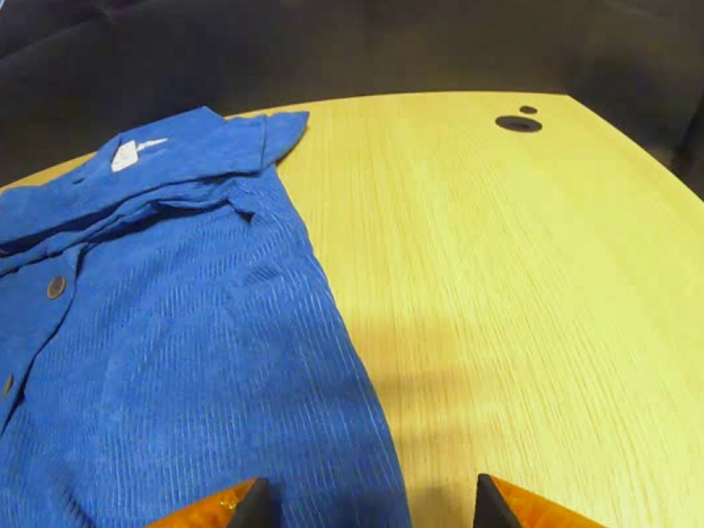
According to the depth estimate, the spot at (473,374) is 7.6 in from the camera.
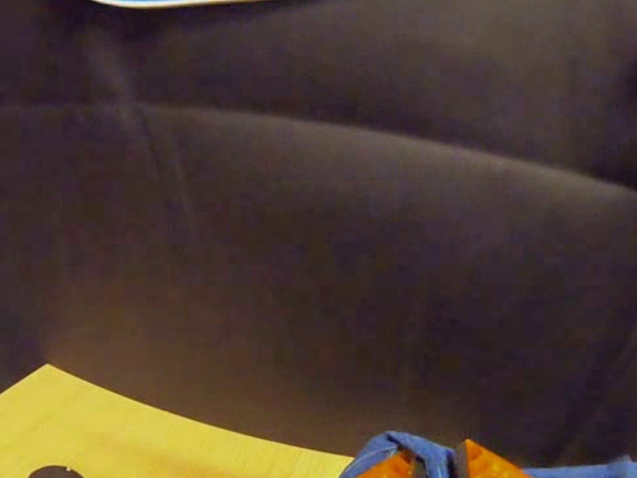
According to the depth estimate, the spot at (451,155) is 6.5 in from the camera.
